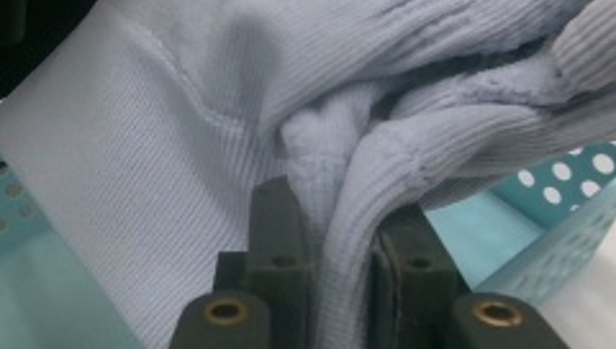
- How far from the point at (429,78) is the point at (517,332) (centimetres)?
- Roughly 4.8 cm in a straight line.
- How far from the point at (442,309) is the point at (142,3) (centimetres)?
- Roughly 11.4 cm in a straight line.
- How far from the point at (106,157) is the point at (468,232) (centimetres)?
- Roughly 19.6 cm in a straight line.
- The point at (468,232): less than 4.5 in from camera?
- no
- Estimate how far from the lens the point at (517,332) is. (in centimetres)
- That's 6.6 cm.
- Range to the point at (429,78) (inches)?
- Somewhere near 3.9 in.
